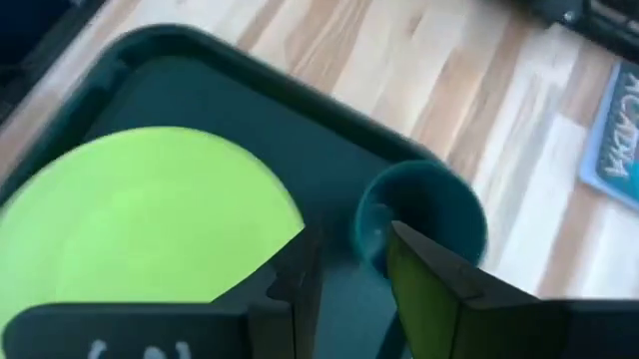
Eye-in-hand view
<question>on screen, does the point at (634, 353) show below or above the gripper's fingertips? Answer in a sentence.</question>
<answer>The point at (634, 353) appears below the gripper's fingertips in the image.</answer>
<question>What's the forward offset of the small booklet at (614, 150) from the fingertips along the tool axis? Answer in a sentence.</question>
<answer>Along where the gripper points, the separation between its tips and the small booklet at (614, 150) is 24.5 cm.</answer>
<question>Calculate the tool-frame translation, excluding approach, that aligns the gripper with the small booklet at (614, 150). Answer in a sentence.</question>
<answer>The sideways and vertical offset from the gripper's axis to the small booklet at (614, 150) is 30.7 cm right and 3.4 cm down.</answer>
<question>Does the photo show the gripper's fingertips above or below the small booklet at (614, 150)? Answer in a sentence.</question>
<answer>The gripper's fingertips appear below the small booklet at (614, 150) in the photo.</answer>
